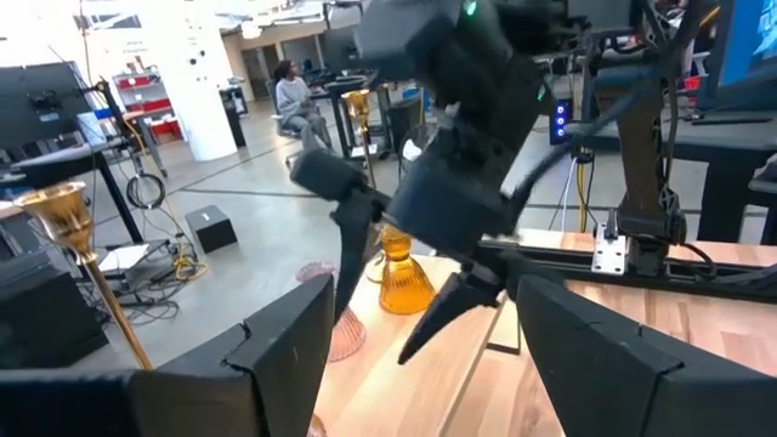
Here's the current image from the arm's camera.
> Would the hand remain short of the brass candle stick holder seen at (52, 204) following a 0.21m forward move along its axis?
A: No B: Yes
A
> How far does the brass candle stick holder seen at (52, 204) sit to either side of the jaws?
A: left 0.19m B: right 0.19m
A
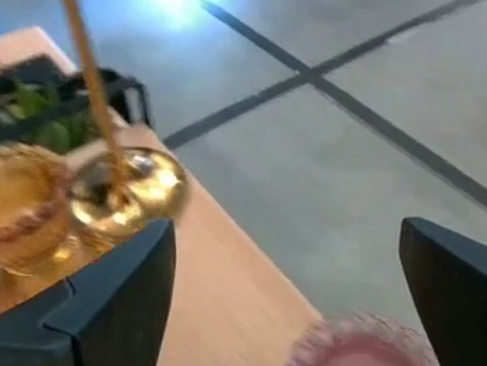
> Would the hand remain short of the scalloped cup seen at (2, 207) following a 0.05m forward move along its axis?
A: Yes B: No
B
> How far does the small green plant sit to either side of the jaws?
A: left 0.15m B: right 0.15m
A
